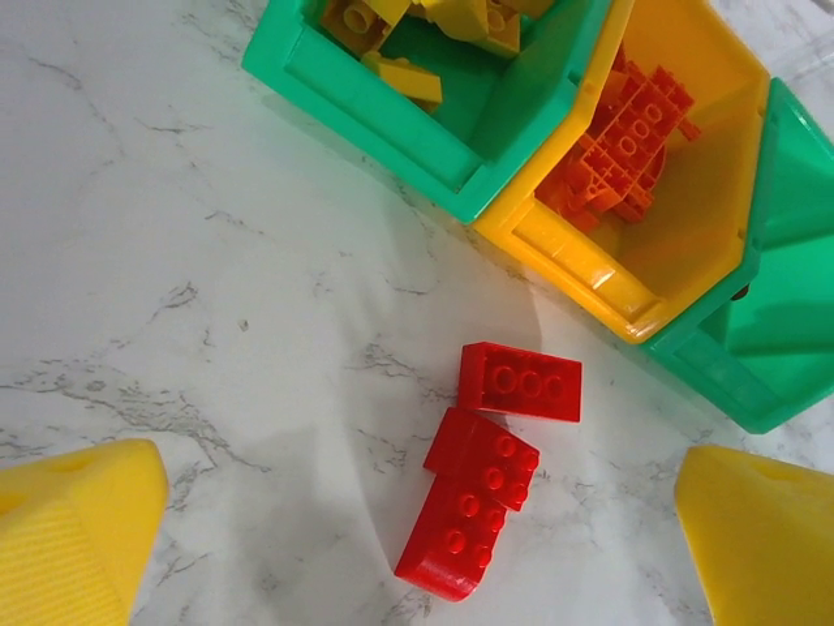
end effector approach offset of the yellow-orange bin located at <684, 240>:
19.6 cm
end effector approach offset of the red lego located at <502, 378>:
13.1 cm
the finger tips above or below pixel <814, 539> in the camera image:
above
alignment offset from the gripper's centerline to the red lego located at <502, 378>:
right: 3.9 cm and down: 7.7 cm
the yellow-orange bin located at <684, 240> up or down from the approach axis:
down
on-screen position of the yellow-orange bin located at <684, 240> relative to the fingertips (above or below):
above
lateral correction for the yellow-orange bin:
right
